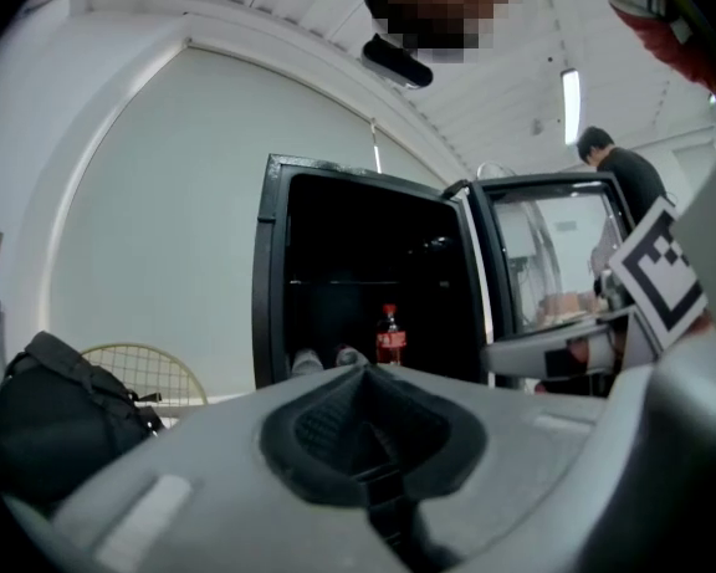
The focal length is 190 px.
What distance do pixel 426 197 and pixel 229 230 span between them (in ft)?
2.586

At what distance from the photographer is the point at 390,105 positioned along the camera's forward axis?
1348mm

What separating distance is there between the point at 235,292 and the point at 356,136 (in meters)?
1.495

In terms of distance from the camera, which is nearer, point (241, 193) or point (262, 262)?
point (262, 262)

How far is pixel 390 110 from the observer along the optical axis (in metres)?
1.375

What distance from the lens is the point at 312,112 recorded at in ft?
3.350

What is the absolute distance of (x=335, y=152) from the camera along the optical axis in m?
1.116

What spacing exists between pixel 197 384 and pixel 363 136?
1.901m

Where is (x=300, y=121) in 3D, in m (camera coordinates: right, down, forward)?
(-0.388, -1.105, 0.952)

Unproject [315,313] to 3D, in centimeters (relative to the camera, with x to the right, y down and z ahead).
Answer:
(-11.8, 7.6, 50.6)

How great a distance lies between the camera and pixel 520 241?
0.284 meters

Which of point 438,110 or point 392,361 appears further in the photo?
point 438,110

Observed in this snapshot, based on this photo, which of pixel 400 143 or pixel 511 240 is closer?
pixel 511 240

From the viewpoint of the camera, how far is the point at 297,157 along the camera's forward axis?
0.764ft

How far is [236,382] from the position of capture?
2.175 feet

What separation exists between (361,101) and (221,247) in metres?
1.726

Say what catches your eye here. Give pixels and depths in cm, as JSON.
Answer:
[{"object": "open black fridge", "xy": [327, 270], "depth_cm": 53.7}, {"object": "soda bottle", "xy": [388, 337], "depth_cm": 38.2}]

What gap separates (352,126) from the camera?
1272 millimetres
